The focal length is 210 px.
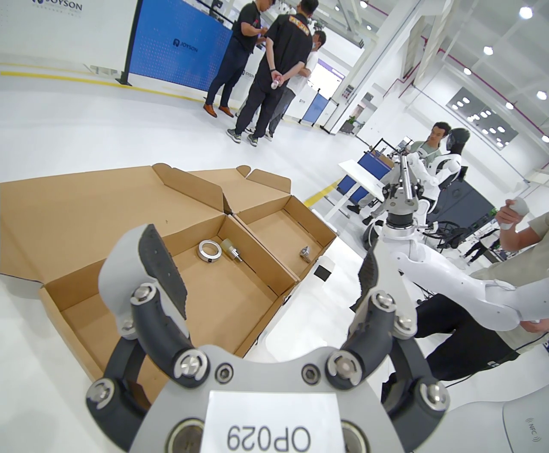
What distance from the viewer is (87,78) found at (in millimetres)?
1907

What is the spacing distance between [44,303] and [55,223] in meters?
0.157

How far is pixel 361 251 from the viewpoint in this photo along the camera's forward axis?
248.3 centimetres

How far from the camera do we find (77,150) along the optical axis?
1277 millimetres

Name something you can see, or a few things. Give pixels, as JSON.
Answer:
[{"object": "metal ring", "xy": [209, 250]}]

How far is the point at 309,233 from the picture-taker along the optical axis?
0.715 meters

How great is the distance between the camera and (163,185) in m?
0.499

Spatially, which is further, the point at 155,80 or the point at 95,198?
the point at 155,80

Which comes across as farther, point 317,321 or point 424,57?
point 424,57

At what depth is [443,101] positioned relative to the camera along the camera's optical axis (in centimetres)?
508.6

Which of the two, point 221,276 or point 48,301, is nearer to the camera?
point 48,301

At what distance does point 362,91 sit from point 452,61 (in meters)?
2.627

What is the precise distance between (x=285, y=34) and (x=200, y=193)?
2522 mm

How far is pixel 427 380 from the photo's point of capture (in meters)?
0.063

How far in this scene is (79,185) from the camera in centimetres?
37.2

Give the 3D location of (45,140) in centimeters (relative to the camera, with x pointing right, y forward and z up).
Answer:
(-140.4, 118.6, 57.0)

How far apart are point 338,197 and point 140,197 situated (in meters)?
3.251

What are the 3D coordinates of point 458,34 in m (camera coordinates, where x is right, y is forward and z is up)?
(4.042, 3.707, 4.137)
